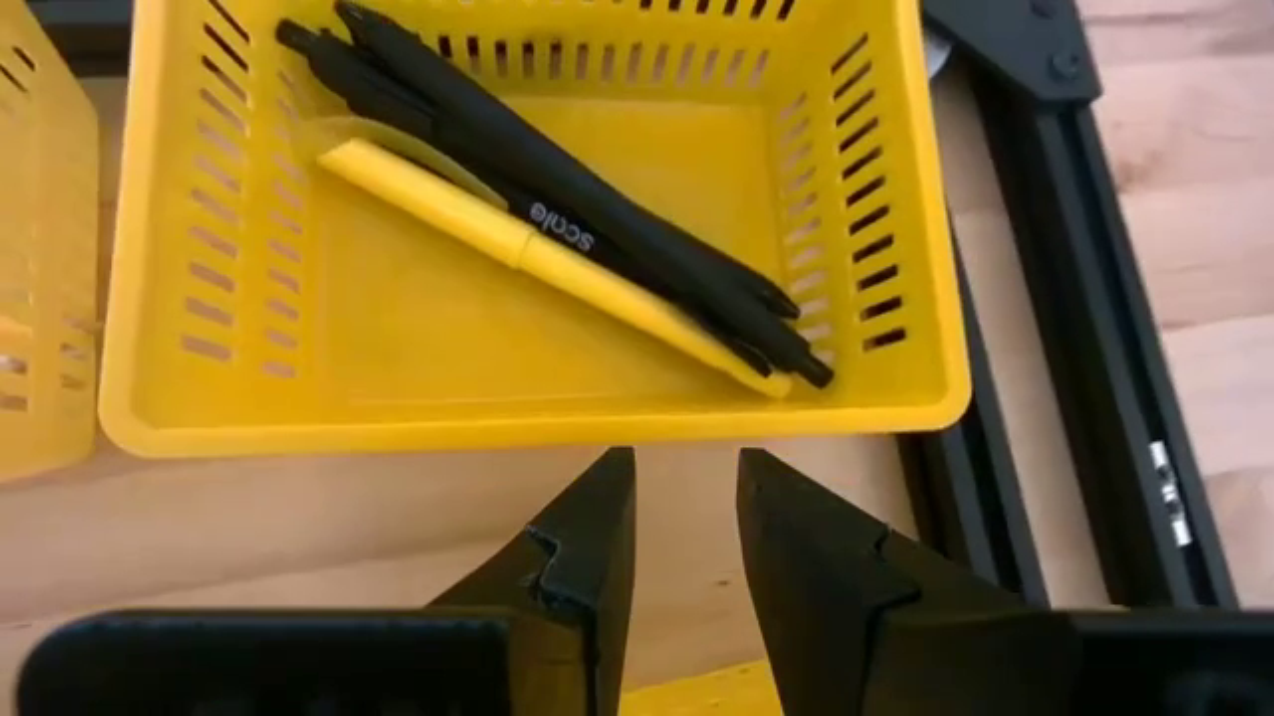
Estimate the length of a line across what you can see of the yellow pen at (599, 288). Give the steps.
Physical size ≈ 12.9 cm
Edge pixels: (334, 147), (789, 389)
Size in the image = sqrt((789 - 334)^2 + (389 - 147)^2) = 515 px
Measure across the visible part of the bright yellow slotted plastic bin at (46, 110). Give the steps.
Physical size ≈ 9.3 cm
Edge pixels: (48, 40), (48, 468)
Size in the image = 468 - 40 = 428 px
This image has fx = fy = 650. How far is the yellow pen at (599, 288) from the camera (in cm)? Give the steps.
Depth = focal length * physical size / size in the image = 650 * 12.9 / 515 = 16.3 cm
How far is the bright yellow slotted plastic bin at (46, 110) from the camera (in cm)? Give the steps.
Depth = focal length * physical size / size in the image = 650 * 9.3 / 428 = 14.1 cm
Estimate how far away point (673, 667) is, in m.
0.163
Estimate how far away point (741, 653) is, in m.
0.166
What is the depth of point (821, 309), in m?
0.167
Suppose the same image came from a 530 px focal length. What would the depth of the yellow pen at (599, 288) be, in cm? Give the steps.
Depth = focal length * physical size / size in the image = 530 * 12.9 / 515 = 13.3 cm
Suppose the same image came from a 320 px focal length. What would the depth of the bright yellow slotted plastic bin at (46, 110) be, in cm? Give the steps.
Depth = focal length * physical size / size in the image = 320 * 9.3 / 428 = 7.0 cm
